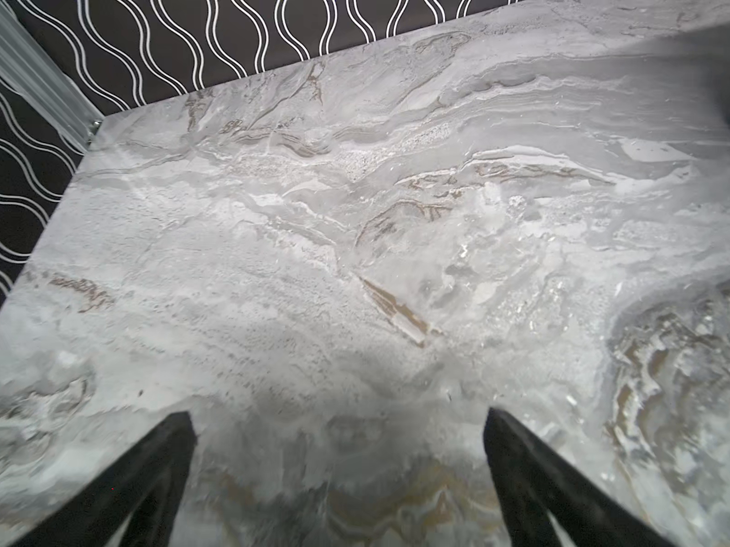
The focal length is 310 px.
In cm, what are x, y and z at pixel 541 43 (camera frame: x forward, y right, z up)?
(28.5, 16.0, 19.7)

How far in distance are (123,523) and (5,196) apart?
0.402 meters

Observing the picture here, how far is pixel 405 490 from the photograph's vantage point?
0.444ft

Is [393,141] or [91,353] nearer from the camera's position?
[91,353]

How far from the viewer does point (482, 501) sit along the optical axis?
13.1 centimetres

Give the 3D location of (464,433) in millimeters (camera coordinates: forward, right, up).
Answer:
(143, 43, -66)

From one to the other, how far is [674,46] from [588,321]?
25.1cm

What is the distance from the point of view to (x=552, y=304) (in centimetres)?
16.6

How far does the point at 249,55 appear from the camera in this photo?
1.163 ft

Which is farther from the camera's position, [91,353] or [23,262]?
[23,262]

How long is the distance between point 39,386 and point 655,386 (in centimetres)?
33.0

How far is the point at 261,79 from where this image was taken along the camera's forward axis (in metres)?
0.327

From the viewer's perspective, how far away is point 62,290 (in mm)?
216

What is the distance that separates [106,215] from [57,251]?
4.5cm

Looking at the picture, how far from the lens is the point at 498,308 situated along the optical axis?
0.169 meters

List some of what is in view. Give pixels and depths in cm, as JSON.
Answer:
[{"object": "grey-veined marble-look tabletop", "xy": [336, 237], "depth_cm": 20.6}]

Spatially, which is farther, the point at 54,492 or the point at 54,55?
the point at 54,55

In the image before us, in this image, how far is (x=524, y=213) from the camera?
196 millimetres
